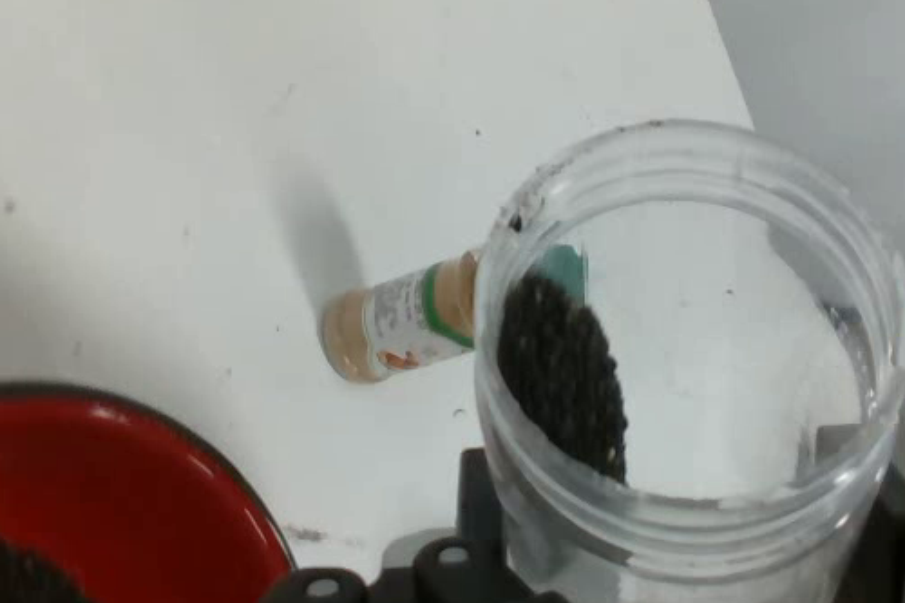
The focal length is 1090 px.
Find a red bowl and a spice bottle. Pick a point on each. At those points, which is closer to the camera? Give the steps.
Red bowl: at (78, 475), depth ≈ 28.4 cm
Spice bottle: at (411, 321), depth ≈ 39.3 cm
Depths: 28.4 < 39.3
Closer: red bowl
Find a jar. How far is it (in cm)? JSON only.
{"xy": [721, 274], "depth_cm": 18.0}
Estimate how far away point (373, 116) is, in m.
0.472
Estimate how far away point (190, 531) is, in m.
0.301
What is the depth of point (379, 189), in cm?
46.6
